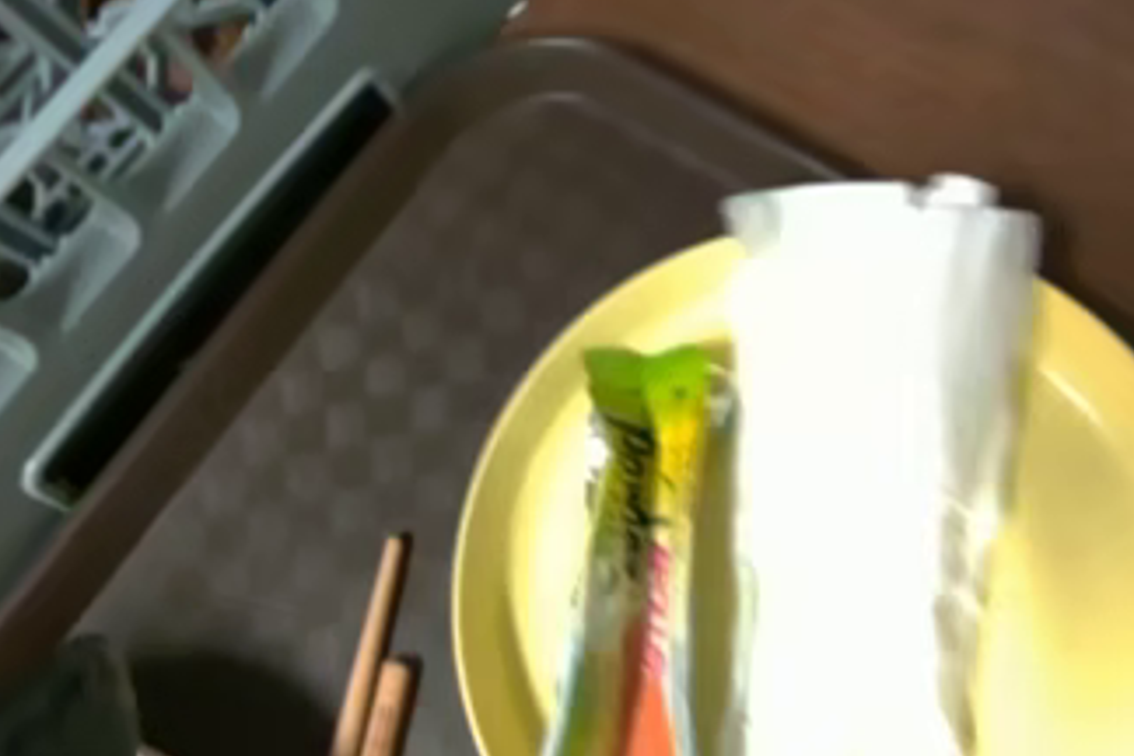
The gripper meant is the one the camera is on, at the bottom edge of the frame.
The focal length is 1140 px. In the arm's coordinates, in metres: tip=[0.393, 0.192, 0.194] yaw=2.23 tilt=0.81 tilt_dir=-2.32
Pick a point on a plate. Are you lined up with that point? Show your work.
Plate: pixel (1118, 561)
Spot straight below the gripper: (765, 751)
Gap right in the image ≈ 0.085 m
Gap up in the image ≈ 0.043 m
Image right, in the arm's axes = (cos(yaw), sin(yaw)) = (cos(2.23), sin(2.23)) = (-0.612, 0.790)
Image up, in the arm's axes = (-sin(yaw), cos(yaw)) = (-0.790, -0.612)
Move = gap right * image right + gap up * image up = 0.085 * (-0.612, 0.790) + 0.043 * (-0.790, -0.612) = (-0.086, 0.041) m
Goal = tip + move = (0.393, 0.192) + (-0.086, 0.041) = (0.307, 0.233) m
Length of the move = sqrt((-0.086)^2 + 0.041^2) = 0.095 m
Lined up (within 0.02 m)? 0.095 >= 0.02, so no
